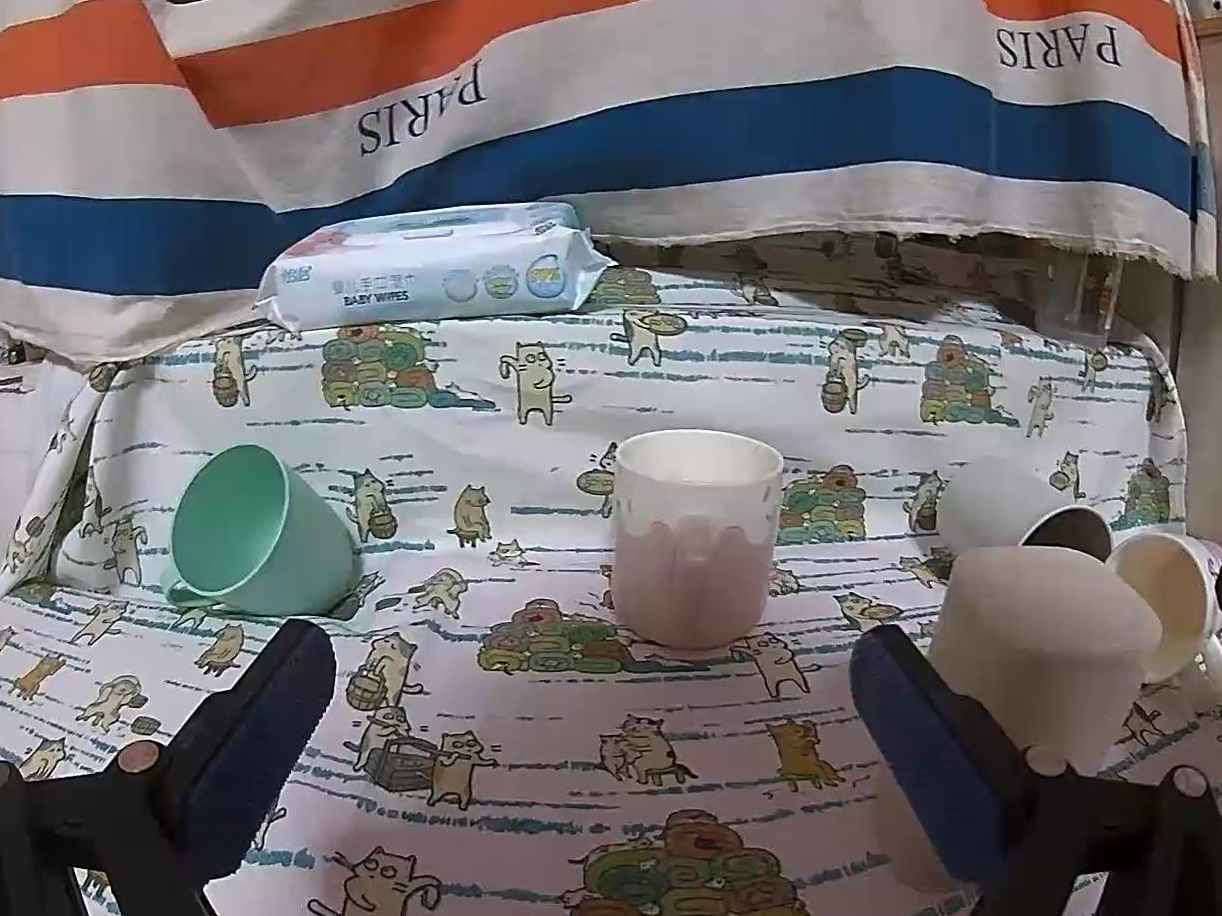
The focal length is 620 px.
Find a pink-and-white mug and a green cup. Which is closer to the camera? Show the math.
Pink-and-white mug: at (697, 535), depth ≈ 26.0 cm
Green cup: at (255, 528), depth ≈ 32.8 cm
Depths: 26.0 < 32.8
Closer to the camera: pink-and-white mug
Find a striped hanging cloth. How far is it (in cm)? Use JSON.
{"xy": [572, 30], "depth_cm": 34.5}
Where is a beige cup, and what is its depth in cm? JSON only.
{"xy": [1035, 660], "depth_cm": 11.6}
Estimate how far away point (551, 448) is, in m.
0.372
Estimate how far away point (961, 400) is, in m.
0.378
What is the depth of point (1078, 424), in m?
0.395
